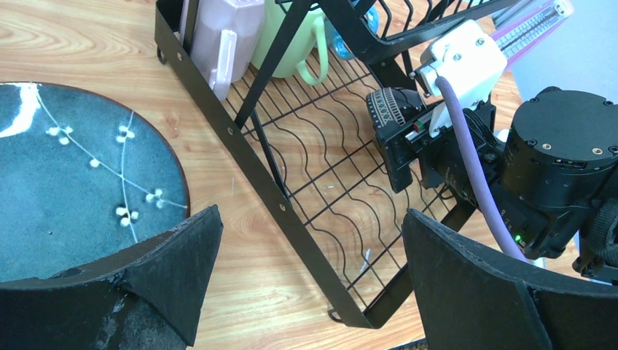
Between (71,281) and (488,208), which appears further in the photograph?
(488,208)

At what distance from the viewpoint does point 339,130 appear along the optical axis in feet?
1.522

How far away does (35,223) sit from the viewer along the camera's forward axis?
241 millimetres

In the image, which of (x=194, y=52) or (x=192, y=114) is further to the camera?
(x=192, y=114)

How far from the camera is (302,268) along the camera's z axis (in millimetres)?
372

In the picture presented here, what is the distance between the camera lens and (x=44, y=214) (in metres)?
0.246

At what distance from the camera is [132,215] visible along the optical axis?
0.272 m

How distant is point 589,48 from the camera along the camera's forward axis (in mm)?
695

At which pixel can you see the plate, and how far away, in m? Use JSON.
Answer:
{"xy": [80, 182], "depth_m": 0.264}

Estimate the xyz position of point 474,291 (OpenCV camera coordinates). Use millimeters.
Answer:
(44, 31, 85)

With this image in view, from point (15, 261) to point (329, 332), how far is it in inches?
11.65

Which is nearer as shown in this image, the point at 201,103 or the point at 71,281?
the point at 71,281

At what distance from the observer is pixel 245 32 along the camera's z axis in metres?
0.305

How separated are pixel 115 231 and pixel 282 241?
6.77 inches

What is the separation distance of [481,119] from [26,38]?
1.479 feet

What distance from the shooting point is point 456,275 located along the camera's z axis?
0.313 ft

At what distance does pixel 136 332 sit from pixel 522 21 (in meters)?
0.696

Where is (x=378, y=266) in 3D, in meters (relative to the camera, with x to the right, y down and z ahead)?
(0.085, 0.117, 0.418)
